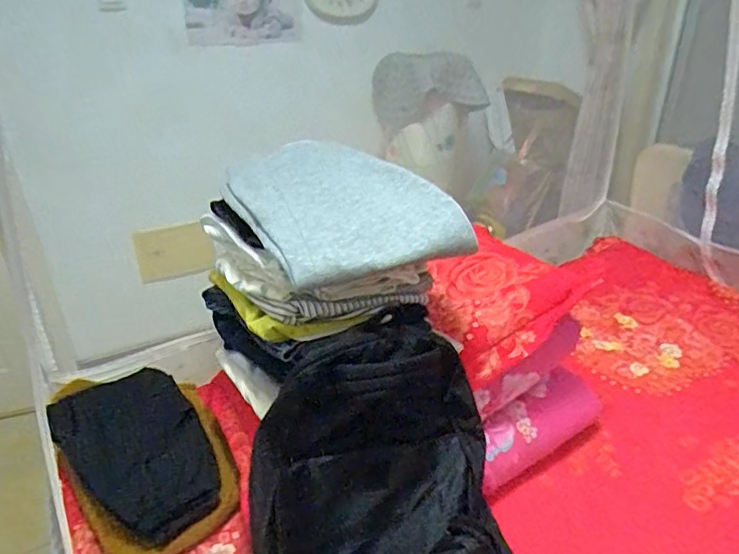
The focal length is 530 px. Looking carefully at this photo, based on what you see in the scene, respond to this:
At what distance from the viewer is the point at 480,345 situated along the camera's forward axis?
0.888 meters

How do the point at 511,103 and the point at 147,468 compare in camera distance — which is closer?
the point at 147,468

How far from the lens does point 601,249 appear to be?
5.662 feet

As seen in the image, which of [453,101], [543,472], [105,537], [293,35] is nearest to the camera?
[105,537]

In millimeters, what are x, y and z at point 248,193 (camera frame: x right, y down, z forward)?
(-208, -144, 909)

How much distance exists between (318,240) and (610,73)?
2.063 metres

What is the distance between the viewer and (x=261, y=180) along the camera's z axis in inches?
35.70

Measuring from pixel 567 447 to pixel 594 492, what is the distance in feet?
0.321

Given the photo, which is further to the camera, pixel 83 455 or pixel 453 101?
pixel 453 101

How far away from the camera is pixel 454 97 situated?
6.652 feet

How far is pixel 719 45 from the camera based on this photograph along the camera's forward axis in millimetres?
2308

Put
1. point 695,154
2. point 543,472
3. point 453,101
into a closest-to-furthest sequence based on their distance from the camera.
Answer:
point 543,472
point 695,154
point 453,101

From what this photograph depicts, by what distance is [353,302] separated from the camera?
0.752 metres

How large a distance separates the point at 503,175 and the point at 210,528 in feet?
6.831

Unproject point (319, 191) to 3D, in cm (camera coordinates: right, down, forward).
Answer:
(-7.9, -13.6, 83.3)

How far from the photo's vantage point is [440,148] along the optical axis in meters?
2.060

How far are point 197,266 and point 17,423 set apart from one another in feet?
2.640

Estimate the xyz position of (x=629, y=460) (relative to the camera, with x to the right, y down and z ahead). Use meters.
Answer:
(0.502, 0.353, 1.019)

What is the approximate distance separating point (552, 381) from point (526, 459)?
0.582 ft

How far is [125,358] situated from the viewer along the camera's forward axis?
4.048 ft

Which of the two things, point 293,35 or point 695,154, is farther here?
point 293,35

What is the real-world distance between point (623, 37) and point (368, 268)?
209.6 centimetres

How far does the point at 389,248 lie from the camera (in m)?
0.707
